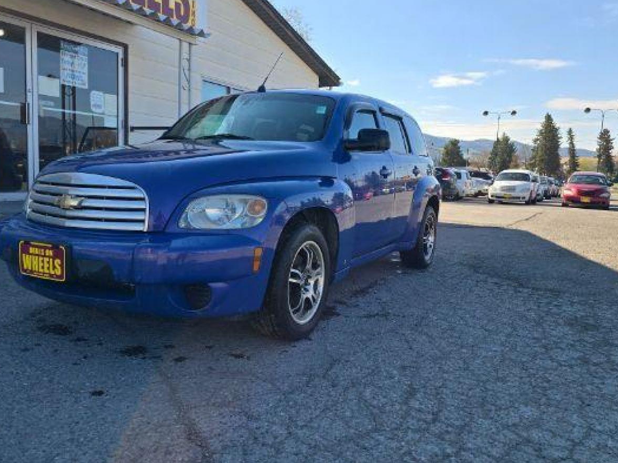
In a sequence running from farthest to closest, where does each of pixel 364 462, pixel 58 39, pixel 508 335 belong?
pixel 58 39
pixel 508 335
pixel 364 462

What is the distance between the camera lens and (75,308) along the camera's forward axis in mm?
3896

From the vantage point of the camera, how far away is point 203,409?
2.53 metres

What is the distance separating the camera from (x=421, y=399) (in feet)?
9.10

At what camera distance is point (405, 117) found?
5883 millimetres

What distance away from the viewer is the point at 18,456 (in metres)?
2.05

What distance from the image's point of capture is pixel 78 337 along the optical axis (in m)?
3.33

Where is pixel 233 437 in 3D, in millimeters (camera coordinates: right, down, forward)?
(-329, 892, 2297)

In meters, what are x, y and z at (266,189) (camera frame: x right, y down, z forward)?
(-0.25, -0.25, 3.07)

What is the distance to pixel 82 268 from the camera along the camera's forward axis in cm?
275

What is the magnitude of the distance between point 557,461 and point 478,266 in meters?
4.44

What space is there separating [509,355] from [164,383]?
2.18m

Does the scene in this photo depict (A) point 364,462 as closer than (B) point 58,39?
Yes

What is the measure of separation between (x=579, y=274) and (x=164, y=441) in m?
5.69

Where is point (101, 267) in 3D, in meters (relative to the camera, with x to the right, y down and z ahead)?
(-1.09, 0.19, 2.71)

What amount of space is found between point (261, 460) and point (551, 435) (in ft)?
4.44

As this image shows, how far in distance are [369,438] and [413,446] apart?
0.19 metres

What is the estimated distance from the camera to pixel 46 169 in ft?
10.8

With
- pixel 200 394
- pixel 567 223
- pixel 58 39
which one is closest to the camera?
pixel 200 394

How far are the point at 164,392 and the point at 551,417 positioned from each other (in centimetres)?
193

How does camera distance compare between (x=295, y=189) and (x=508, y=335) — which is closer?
(x=295, y=189)

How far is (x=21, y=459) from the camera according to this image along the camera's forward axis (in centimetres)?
204

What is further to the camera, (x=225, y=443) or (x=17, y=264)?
(x=17, y=264)
